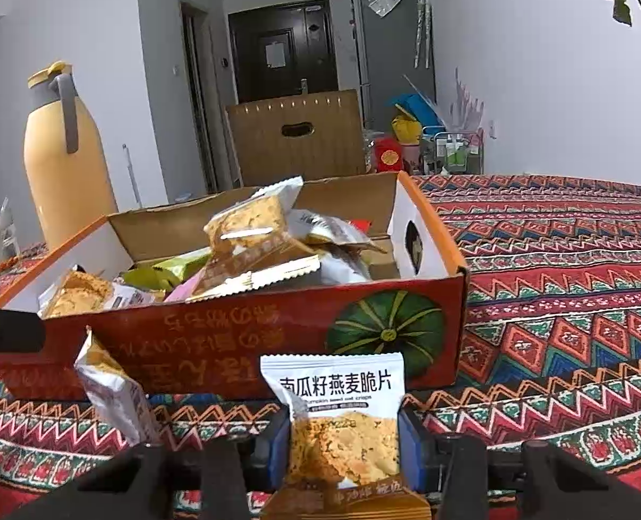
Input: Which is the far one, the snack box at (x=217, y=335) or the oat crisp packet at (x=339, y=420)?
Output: The snack box
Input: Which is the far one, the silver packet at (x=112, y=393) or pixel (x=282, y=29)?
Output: Pixel (x=282, y=29)
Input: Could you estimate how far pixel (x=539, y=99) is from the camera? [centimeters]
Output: 117.9 centimeters
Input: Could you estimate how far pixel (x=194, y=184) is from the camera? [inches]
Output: 128.2 inches
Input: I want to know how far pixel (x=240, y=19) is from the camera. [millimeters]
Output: 4073 millimeters
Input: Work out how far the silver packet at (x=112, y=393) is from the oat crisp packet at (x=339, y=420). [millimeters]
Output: 100 millimeters
